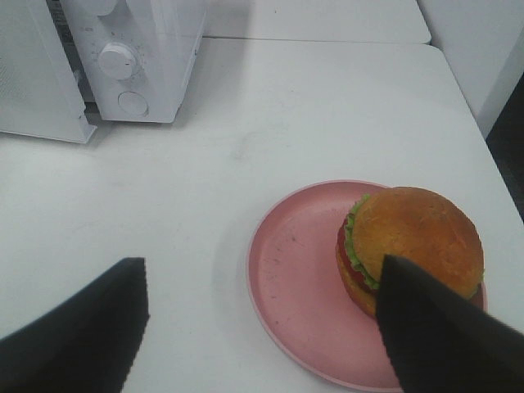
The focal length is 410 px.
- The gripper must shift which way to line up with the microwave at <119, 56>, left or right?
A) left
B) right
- A
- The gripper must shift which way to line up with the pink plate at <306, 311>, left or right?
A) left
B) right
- B
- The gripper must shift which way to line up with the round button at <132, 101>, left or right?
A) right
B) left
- B
